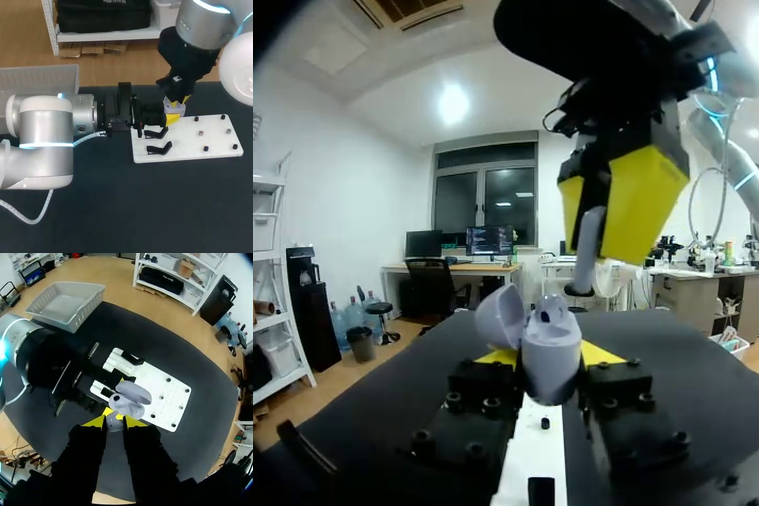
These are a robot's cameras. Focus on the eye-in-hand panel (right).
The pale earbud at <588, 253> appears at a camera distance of 0.08 metres.
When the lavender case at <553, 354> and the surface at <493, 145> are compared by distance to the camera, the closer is the lavender case at <553, 354>.
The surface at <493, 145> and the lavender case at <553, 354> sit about 3.42 metres from each other.
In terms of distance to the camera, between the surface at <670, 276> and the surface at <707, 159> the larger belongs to the surface at <707, 159>.
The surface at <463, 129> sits 2.69 metres from the camera.
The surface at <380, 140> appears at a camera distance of 2.29 metres.
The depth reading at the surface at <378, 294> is 2.41 metres.
